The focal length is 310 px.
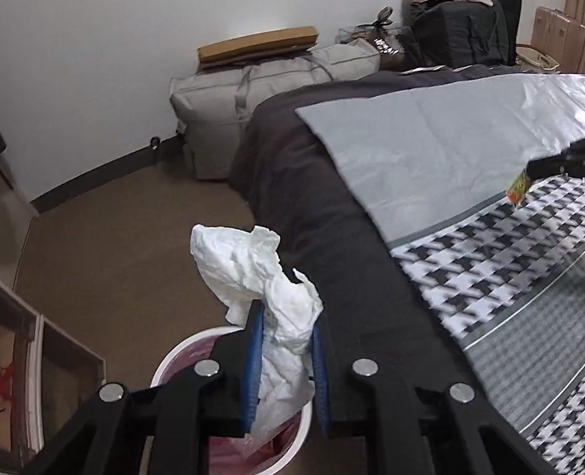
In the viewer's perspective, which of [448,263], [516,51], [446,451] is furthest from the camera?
[516,51]

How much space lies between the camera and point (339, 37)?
3.542 feet

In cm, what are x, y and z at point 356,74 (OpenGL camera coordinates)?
(20.5, 52.1, -88.3)

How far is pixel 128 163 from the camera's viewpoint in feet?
4.02

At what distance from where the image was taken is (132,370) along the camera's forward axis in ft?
2.35

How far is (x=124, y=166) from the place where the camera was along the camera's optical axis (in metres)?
1.23

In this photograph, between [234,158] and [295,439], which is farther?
[234,158]

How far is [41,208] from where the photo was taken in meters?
1.17

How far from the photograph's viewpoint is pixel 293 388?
11.7 cm

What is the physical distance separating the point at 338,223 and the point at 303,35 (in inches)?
30.27

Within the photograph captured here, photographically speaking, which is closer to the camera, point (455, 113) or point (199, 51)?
point (455, 113)

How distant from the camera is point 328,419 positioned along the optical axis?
0.07 m

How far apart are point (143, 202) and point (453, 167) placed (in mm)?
1100

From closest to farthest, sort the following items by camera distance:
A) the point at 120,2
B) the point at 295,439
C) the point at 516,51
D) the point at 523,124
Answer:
the point at 295,439 → the point at 523,124 → the point at 120,2 → the point at 516,51

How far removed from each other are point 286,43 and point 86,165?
3.273 ft

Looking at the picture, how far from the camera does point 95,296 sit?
87.6 centimetres

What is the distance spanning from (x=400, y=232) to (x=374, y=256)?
1.59 inches

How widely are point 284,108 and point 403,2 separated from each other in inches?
44.15

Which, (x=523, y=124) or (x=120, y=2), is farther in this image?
(x=120, y=2)

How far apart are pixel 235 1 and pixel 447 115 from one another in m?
0.92

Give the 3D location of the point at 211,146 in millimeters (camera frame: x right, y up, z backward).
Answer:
(-263, 298, -963)

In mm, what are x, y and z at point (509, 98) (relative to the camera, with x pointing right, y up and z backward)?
(451, 287, -482)

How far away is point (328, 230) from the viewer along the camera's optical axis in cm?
35.4
